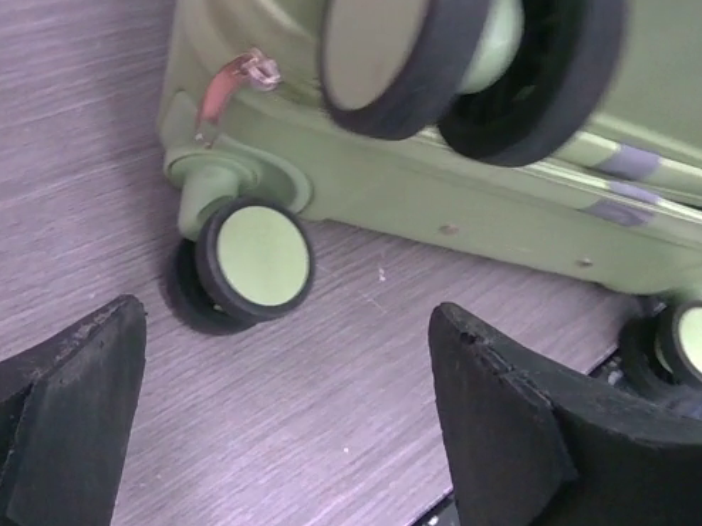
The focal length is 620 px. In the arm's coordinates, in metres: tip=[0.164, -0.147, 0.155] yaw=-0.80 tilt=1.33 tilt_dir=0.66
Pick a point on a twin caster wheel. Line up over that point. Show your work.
Twin caster wheel: pixel (409, 13)
Going straight down, the gripper lands at: (152, 406)
Offset right in the picture ≈ -0.001 m
Offset up in the picture ≈ 0.042 m
Picture right, in the arm's axes = (cos(yaw), sin(yaw)) = (cos(-0.80), sin(-0.80)) = (0.697, -0.717)
Picture up, in the arm's axes = (-sin(yaw), cos(yaw)) = (0.717, 0.697)
Move = offset right × picture right + offset up × picture up = -0.001 × (0.697, -0.717) + 0.042 × (0.717, 0.697) = (0.029, 0.030) m
New position = tip + move = (0.164, -0.147) + (0.029, 0.030) = (0.193, -0.117) m
Length of the move = √(0.029² + 0.030²) = 0.042 m
Lined up before moving (within 0.02 m)? 0.042 ≥ 0.02, so no
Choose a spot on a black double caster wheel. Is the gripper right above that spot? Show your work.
Black double caster wheel: pixel (243, 272)
Going straight down, the gripper lands at: (152, 406)
Offset right in the picture ≈ 0.023 m
Offset up in the picture ≈ 0.049 m
Picture right, in the arm's axes = (cos(yaw), sin(yaw)) = (cos(-0.80), sin(-0.80)) = (0.697, -0.717)
Picture up, in the arm's axes = (-sin(yaw), cos(yaw)) = (0.717, 0.697)
Move = offset right × picture right + offset up × picture up = 0.023 × (0.697, -0.717) + 0.049 × (0.717, 0.697) = (0.051, 0.018) m
New position = tip + move = (0.164, -0.147) + (0.051, 0.018) = (0.215, -0.129) m
Length of the move = √(0.051² + 0.018²) = 0.054 m
Lined up (within 0.02 m)? 0.054 ≥ 0.02, so no
